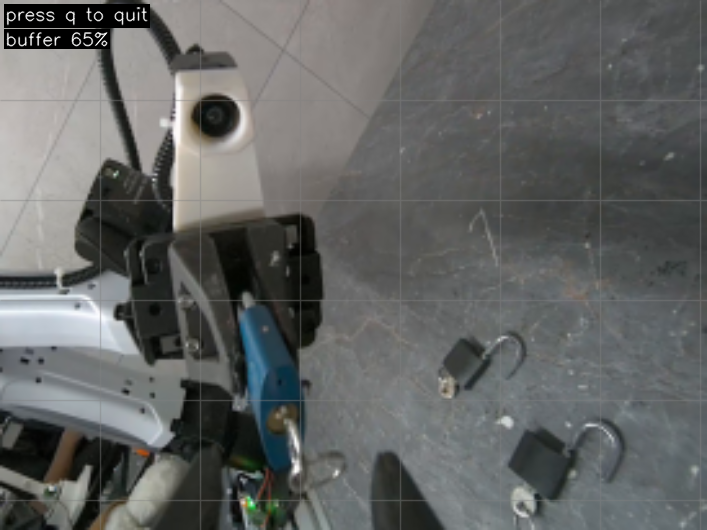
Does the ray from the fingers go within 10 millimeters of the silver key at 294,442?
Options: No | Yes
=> No
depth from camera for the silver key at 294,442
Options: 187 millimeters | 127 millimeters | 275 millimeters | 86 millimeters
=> 127 millimeters
